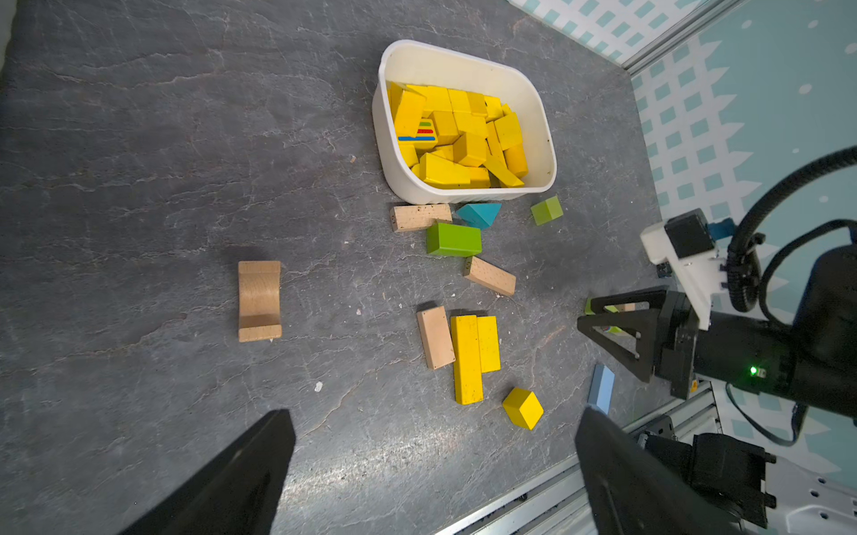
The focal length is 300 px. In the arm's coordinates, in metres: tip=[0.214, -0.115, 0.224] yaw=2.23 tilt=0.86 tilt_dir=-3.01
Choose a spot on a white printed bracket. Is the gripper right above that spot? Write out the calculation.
White printed bracket: at (686, 259)
Where the gripper would land: (315, 372)
Gap right in the image ≈ 0.267 m
Gap up in the image ≈ 0.089 m
Image right, in the arm's axes = (cos(yaw), sin(yaw)) = (cos(2.23), sin(2.23)) = (-0.612, 0.790)
Image up, in the arm's axes = (-sin(yaw), cos(yaw)) = (-0.790, -0.612)
Move = gap right × image right + gap up × image up = 0.267 × (-0.612, 0.790) + 0.089 × (-0.790, -0.612) = (-0.234, 0.156) m
Goal = tip + move = (0.214, -0.115) + (-0.234, 0.156) = (-0.020, 0.041) m
Distance to move = √((-0.234)² + 0.156²) = 0.281 m
Lined up (within 0.02 m)? 0.281 ≥ 0.02, so no
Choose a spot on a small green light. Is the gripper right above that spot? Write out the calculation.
Small green light: at (753, 370)
Where the gripper would land: (315, 372)
Gap right in the image ≈ 0.302 m
Gap up in the image ≈ 0.001 m
Image right, in the arm's axes = (cos(yaw), sin(yaw)) = (cos(2.23), sin(2.23)) = (-0.612, 0.790)
Image up, in the arm's axes = (-sin(yaw), cos(yaw)) = (-0.790, -0.612)
Move = gap right × image right + gap up × image up = 0.302 × (-0.612, 0.790) + 0.001 × (-0.790, -0.612) = (-0.186, 0.238) m
Goal = tip + move = (0.214, -0.115) + (-0.186, 0.238) = (0.028, 0.123) m
Distance to move = √((-0.186)² + 0.238²) = 0.302 m
Lined up (within 0.02 m)? 0.302 ≥ 0.02, so no
